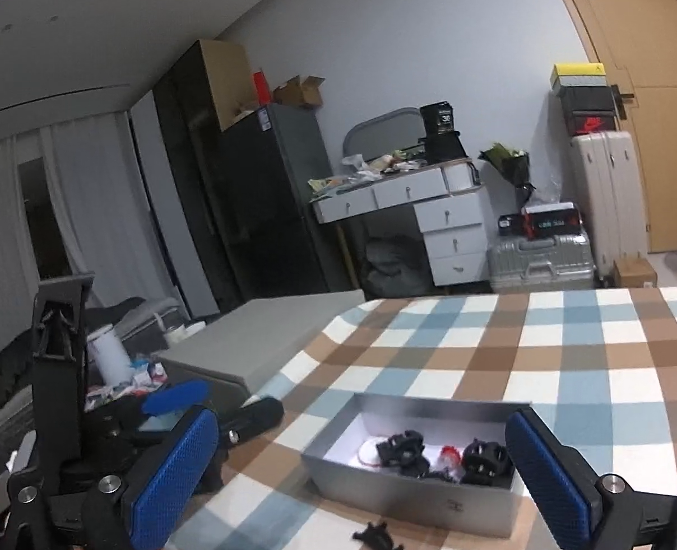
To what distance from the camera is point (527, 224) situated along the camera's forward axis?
4.120 ft

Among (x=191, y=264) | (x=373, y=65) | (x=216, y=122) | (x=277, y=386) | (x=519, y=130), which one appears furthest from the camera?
(x=191, y=264)

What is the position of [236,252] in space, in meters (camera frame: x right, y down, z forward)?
(-0.791, -0.181, 2.613)

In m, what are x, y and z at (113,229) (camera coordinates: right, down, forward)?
(-2.220, -0.495, 2.874)

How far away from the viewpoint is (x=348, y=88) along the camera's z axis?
2.141 meters

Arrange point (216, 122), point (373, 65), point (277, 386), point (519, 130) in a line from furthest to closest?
point (216, 122), point (373, 65), point (519, 130), point (277, 386)

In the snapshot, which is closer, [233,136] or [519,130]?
[519,130]

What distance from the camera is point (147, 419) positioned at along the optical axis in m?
0.199

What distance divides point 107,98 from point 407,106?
2.749 metres

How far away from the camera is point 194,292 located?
306.5 cm

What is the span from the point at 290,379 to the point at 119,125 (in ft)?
12.124

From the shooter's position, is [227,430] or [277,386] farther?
[277,386]

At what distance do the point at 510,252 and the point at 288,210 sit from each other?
52.55 inches

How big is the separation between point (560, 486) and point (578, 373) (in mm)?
350

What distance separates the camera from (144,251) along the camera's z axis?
3.114 m

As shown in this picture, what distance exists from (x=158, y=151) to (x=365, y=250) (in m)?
2.122

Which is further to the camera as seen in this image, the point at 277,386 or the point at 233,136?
the point at 233,136

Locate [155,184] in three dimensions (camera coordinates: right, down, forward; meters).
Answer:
(-1.712, -0.875, 2.840)

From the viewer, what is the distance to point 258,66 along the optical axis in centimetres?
243.1

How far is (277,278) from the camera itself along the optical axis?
7.856ft

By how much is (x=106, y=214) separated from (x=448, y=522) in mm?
3630

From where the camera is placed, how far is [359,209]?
188.8cm

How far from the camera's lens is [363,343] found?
600 millimetres
